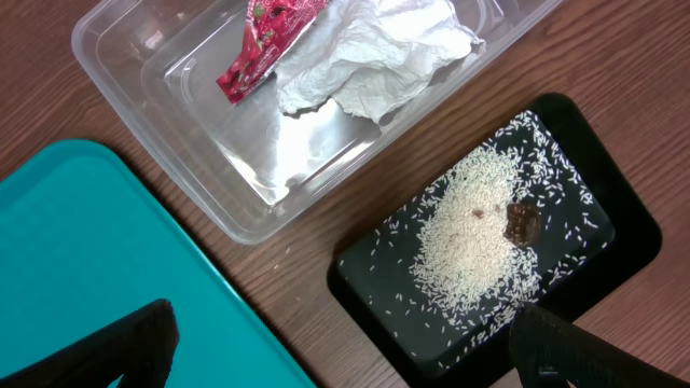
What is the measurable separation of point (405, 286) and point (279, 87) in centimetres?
22.3

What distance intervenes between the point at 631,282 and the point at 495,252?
0.15 m

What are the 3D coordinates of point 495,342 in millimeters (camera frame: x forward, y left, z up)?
(356, -157, -154)

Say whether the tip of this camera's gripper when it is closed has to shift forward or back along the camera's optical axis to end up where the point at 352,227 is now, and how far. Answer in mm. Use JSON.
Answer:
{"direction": "forward", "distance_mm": 251}

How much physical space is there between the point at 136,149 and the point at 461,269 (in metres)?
0.34

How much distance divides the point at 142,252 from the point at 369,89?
0.26 meters

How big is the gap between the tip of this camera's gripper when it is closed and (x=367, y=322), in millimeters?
268

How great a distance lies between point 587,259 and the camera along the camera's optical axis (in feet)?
1.17

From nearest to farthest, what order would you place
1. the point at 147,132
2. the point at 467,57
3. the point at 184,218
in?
the point at 147,132, the point at 467,57, the point at 184,218

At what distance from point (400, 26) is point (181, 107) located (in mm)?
208

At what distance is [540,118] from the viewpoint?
13.38 inches

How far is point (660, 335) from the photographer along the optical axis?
1.212 feet

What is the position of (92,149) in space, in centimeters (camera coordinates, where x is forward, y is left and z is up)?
(31.8, 22.9, 3.9)

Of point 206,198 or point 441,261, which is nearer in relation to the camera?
point 206,198

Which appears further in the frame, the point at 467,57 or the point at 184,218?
the point at 184,218

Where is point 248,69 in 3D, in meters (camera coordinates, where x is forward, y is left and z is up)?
(0.291, 0.078, 0.103)

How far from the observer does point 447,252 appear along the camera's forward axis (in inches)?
13.66

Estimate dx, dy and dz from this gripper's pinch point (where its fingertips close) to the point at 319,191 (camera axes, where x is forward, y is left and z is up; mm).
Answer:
(142, 15, 36)

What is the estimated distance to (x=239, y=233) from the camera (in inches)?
9.39

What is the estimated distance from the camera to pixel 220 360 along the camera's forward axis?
347 millimetres

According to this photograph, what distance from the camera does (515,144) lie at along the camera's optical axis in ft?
1.12

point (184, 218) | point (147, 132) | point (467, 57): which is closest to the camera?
point (147, 132)

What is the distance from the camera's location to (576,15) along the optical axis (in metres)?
0.34

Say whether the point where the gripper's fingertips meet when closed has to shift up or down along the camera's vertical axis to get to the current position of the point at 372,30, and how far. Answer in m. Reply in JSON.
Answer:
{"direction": "up", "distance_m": 0.161}

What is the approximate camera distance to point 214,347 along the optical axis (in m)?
0.34

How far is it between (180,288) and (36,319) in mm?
141

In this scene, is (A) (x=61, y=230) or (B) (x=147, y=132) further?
(A) (x=61, y=230)
